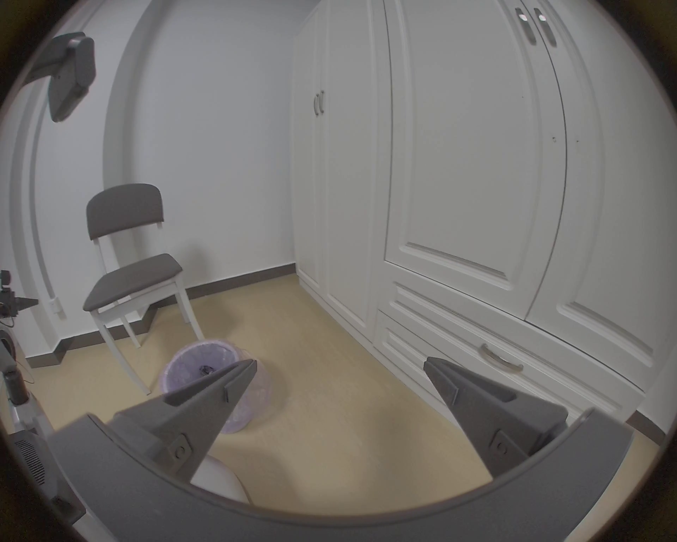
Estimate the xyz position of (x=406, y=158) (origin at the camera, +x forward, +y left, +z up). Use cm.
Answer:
(40.0, -17.1, 28.5)

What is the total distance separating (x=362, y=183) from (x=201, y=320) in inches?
43.55

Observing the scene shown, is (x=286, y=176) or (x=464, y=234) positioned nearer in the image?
(x=464, y=234)

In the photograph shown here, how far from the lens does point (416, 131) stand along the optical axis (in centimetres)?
35.4

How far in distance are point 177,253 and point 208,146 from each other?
709 millimetres

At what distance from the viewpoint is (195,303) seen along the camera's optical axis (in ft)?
3.432

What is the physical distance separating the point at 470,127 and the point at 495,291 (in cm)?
33.7

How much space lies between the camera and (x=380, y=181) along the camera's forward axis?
491mm

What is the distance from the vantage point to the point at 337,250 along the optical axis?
2.528 ft

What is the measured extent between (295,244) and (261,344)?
668mm

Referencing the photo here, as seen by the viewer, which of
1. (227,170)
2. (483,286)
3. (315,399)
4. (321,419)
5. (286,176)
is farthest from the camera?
(286,176)

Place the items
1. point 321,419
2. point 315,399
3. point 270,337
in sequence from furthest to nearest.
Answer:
point 270,337, point 315,399, point 321,419

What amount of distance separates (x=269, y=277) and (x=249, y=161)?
856 millimetres

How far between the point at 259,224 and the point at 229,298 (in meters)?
0.558

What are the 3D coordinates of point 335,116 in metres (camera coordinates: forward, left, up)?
(0.566, 0.012, 0.589)

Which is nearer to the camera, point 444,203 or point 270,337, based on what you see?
point 444,203

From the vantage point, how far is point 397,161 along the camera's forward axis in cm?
42.5

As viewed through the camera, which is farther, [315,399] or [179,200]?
[179,200]

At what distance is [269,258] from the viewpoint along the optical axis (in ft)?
4.416

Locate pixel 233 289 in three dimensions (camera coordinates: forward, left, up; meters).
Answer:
(1.244, 0.775, -0.135)

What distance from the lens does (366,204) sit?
56.2cm

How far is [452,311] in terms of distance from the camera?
390 millimetres

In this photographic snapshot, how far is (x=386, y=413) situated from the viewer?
0.509 meters
